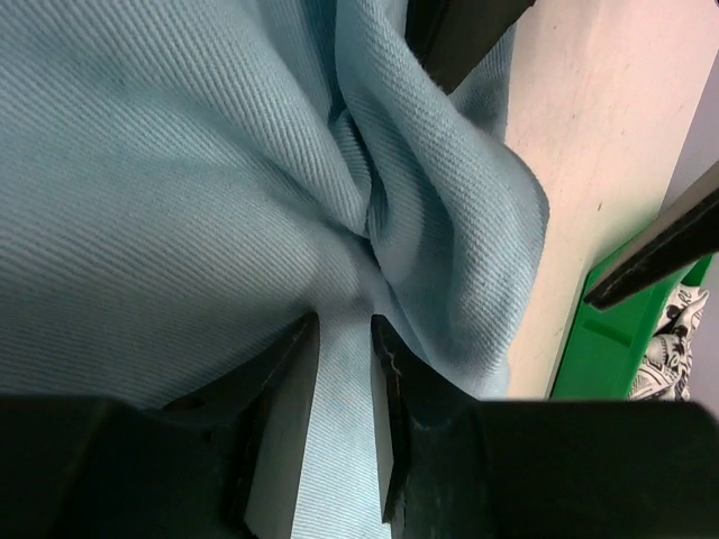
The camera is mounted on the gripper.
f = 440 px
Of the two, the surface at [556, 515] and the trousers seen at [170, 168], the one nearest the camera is the surface at [556, 515].
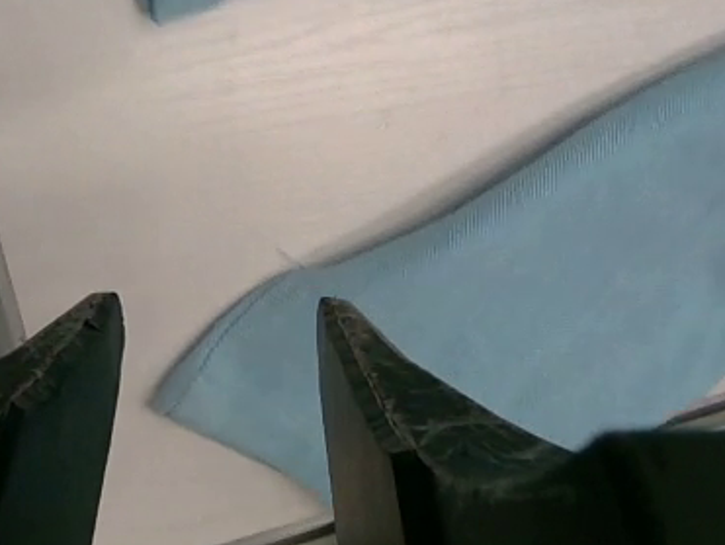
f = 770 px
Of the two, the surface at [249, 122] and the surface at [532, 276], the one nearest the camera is the surface at [249, 122].
